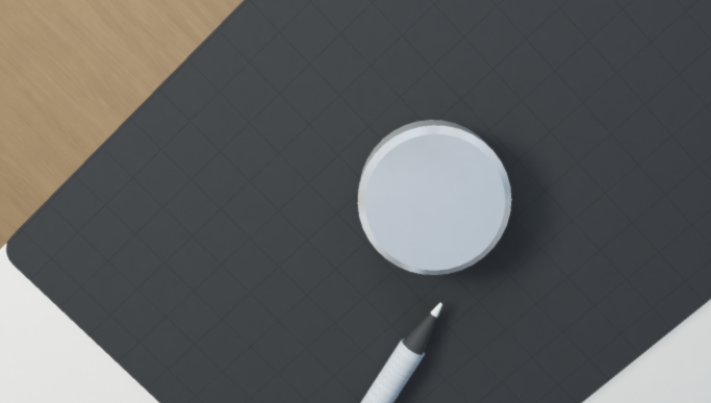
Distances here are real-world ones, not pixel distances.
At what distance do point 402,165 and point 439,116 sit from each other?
0.05m

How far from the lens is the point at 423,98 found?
1.450 feet

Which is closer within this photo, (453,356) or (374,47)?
(374,47)

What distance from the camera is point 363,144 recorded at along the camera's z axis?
0.45m

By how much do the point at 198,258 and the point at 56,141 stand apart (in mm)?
765

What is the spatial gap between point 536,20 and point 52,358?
0.36 m

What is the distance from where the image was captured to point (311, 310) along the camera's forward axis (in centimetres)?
47.3

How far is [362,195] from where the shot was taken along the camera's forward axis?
422 mm

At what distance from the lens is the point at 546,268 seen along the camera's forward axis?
46.1 centimetres

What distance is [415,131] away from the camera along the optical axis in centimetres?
41.4

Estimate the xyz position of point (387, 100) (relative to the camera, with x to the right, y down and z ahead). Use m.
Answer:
(0.019, -0.059, 0.443)

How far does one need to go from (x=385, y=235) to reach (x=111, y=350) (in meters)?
0.20

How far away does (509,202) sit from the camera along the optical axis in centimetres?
42.1

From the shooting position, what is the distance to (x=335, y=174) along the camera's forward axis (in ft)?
1.49

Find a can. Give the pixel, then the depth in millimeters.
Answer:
(433, 197), 419 millimeters

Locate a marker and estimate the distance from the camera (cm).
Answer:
[390, 381], 46.4 cm

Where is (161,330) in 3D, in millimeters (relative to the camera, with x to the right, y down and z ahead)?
(-121, 81, 480)

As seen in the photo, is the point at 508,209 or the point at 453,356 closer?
the point at 508,209
